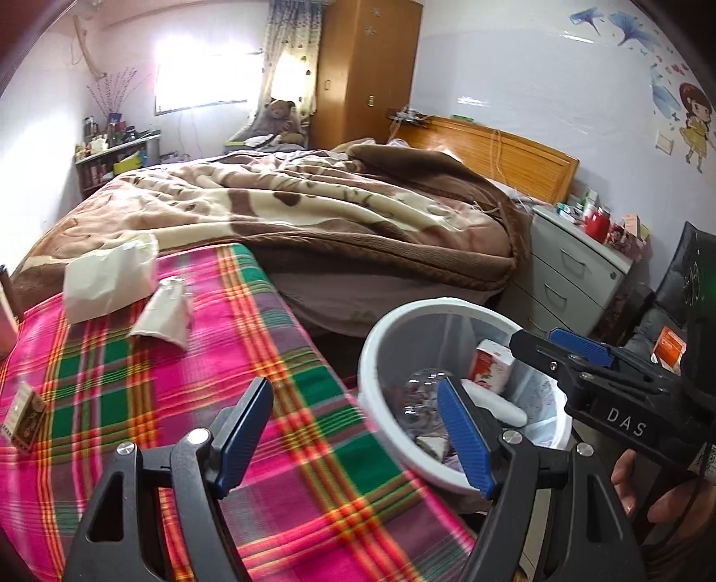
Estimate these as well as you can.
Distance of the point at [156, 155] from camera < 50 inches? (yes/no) no
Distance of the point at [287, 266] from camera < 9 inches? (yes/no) no
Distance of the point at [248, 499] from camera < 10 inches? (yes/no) yes
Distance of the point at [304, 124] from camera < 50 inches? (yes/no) no
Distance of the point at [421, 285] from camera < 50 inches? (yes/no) yes
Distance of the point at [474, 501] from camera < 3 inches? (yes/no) no
